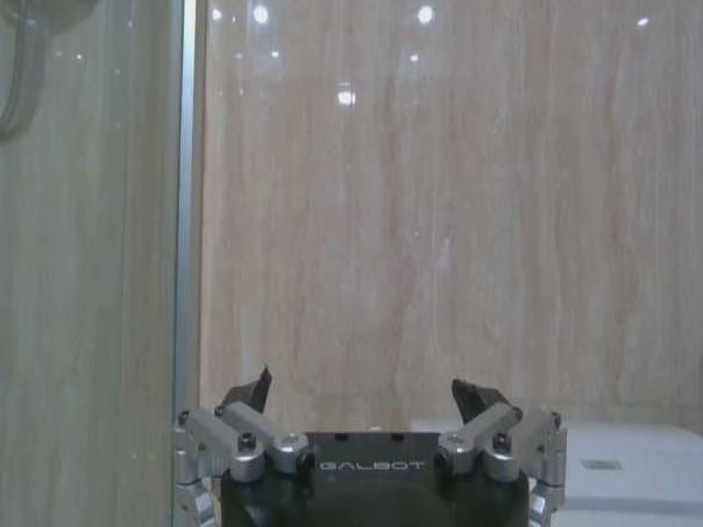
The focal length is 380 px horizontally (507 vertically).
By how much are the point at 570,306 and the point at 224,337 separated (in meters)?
0.62

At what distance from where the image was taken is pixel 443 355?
666 mm

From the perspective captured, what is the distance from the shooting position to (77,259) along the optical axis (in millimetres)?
691

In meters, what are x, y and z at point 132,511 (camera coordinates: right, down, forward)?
(-0.361, 0.306, 0.607)

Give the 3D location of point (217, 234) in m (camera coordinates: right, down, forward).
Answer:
(-0.252, -0.039, 0.702)

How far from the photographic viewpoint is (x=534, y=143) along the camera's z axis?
0.68 meters

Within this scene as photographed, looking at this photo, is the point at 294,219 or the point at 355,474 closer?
the point at 355,474

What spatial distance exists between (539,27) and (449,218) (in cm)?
31.6

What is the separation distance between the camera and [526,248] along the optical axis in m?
0.67

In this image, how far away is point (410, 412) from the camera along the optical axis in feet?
2.17

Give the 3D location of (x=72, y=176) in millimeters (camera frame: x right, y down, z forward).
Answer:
(-529, -123, 703)

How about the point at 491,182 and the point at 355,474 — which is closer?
the point at 355,474

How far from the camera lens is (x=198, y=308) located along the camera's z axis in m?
0.68

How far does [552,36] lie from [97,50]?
0.86m

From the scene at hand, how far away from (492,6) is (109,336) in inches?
32.98

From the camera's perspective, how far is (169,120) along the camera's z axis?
0.70 metres

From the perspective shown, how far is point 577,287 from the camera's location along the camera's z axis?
664mm

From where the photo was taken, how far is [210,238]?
701 millimetres

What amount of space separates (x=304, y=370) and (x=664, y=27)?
2.626 feet

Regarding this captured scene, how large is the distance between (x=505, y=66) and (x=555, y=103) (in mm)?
103
